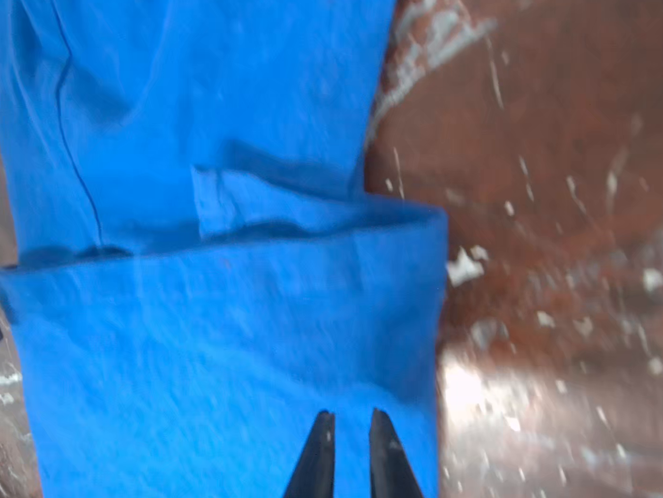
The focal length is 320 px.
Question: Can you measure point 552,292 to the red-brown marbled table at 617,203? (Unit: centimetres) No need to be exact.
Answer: around 3 cm

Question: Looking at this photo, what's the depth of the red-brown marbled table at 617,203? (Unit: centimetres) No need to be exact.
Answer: around 9 cm

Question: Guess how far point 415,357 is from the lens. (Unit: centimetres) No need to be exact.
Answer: around 11 cm

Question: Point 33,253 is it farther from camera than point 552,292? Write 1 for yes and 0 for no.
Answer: 1

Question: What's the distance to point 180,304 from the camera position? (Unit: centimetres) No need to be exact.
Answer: around 13 cm

